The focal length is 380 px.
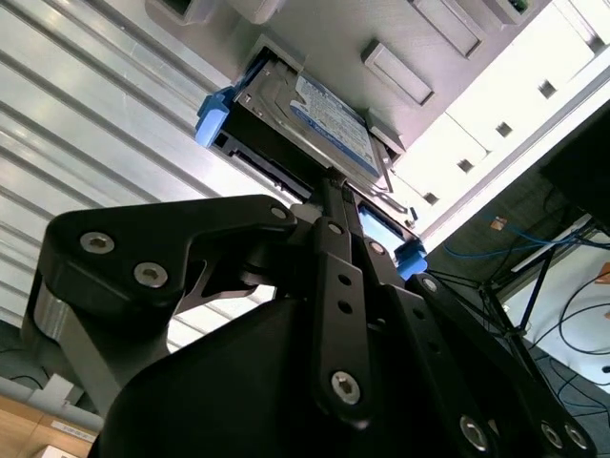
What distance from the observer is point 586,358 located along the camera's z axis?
1416 mm

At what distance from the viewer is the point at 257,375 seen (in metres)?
0.07

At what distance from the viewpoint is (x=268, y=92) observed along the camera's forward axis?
175 millimetres

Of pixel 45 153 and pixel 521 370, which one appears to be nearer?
pixel 521 370

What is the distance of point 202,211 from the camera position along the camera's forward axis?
99 millimetres

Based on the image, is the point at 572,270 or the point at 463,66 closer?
the point at 463,66

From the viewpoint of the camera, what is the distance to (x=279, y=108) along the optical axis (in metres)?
0.17

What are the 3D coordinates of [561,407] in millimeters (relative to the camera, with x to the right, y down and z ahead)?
(61, 43, 88)

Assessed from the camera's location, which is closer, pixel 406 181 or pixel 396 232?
pixel 396 232

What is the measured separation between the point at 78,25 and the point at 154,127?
0.282 feet

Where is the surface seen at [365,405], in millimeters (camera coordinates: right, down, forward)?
(10, 30, 63)

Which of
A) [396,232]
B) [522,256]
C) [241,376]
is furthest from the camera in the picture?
[522,256]

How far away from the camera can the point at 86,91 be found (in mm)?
296

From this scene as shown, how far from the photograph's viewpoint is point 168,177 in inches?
13.10

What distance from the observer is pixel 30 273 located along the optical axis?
39.5 cm

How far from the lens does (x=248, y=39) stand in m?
0.27

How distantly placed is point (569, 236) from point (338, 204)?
1.09m

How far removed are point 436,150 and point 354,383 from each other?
280 mm

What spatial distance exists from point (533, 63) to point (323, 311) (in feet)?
0.95

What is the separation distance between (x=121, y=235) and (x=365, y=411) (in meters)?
0.06

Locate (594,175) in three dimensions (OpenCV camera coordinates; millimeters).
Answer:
(810, -144, 1041)

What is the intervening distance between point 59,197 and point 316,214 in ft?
1.03

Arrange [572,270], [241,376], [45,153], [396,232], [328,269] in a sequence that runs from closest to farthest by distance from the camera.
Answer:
[241,376]
[328,269]
[396,232]
[45,153]
[572,270]
